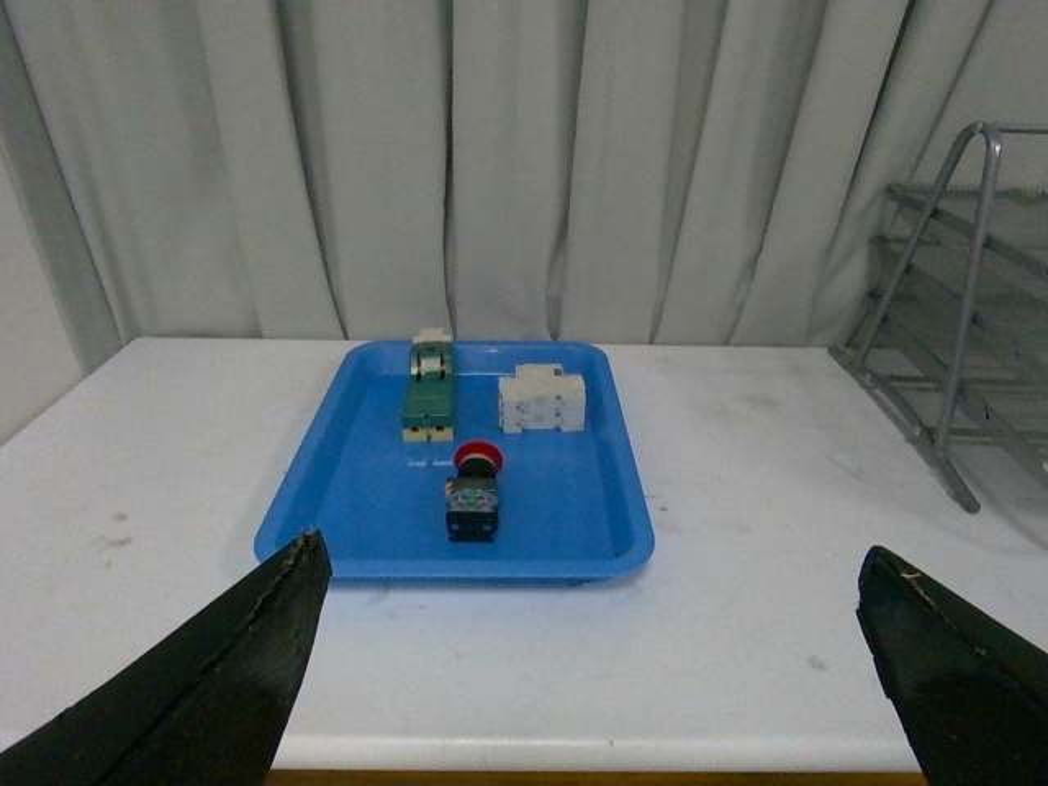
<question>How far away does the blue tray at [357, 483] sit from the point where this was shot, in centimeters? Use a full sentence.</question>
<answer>Along the camera's viewing axis, the blue tray at [357, 483] is 53.0 cm out.</answer>
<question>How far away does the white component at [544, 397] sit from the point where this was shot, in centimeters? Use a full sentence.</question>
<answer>Along the camera's viewing axis, the white component at [544, 397] is 58.1 cm out.</answer>
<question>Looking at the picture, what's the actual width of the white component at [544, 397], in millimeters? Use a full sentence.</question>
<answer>For the white component at [544, 397], the width is 75 mm.</answer>
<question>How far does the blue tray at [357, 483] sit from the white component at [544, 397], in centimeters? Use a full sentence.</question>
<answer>The segment joining the white component at [544, 397] and the blue tray at [357, 483] has a length of 17.6 cm.</answer>
